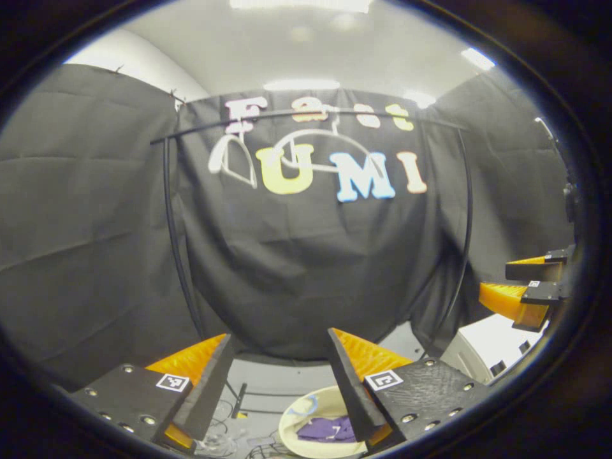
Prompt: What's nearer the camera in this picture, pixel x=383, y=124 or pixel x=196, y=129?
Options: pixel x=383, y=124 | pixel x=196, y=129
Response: pixel x=196, y=129

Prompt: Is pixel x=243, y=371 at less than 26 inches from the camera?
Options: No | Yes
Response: No

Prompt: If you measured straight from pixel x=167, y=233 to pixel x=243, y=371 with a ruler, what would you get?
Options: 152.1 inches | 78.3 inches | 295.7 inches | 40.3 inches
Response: 40.3 inches

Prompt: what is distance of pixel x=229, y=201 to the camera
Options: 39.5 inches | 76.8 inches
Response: 39.5 inches

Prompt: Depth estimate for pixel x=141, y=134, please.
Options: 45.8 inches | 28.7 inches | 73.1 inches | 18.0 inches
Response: 28.7 inches

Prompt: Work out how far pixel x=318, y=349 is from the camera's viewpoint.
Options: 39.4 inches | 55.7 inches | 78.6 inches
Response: 39.4 inches

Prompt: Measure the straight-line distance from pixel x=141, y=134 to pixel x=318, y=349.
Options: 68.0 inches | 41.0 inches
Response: 68.0 inches

